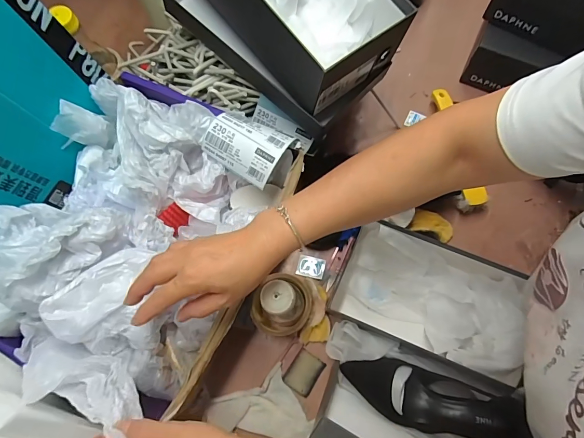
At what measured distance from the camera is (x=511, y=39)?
61.0cm

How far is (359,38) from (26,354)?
58.8 centimetres

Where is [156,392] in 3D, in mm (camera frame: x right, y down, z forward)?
(-166, 215, 439)

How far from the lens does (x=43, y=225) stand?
44.2cm

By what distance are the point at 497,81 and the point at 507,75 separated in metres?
0.018

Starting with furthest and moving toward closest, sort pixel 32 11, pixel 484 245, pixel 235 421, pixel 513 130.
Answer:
pixel 484 245 > pixel 235 421 > pixel 32 11 > pixel 513 130

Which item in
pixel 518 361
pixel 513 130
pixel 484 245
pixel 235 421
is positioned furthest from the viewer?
pixel 484 245

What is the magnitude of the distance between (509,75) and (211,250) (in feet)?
2.073

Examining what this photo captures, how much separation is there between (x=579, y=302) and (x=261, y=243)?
269 millimetres

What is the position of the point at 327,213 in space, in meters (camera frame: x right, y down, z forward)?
(0.036, -0.004, 0.351)

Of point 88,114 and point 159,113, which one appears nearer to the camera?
point 88,114

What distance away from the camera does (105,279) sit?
1.356 feet

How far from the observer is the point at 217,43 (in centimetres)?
50.9

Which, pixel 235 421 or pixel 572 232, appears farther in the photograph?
pixel 235 421

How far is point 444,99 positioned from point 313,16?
0.287 m

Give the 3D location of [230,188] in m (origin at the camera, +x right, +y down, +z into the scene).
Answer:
(-0.088, -0.043, 0.519)

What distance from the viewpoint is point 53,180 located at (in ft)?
1.617

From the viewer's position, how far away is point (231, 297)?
0.348 metres

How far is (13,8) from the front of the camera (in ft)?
1.228

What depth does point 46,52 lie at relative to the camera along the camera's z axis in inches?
16.69

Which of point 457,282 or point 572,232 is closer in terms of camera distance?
point 572,232

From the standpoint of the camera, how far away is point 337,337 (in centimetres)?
50.3

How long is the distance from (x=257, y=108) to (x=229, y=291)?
0.319m
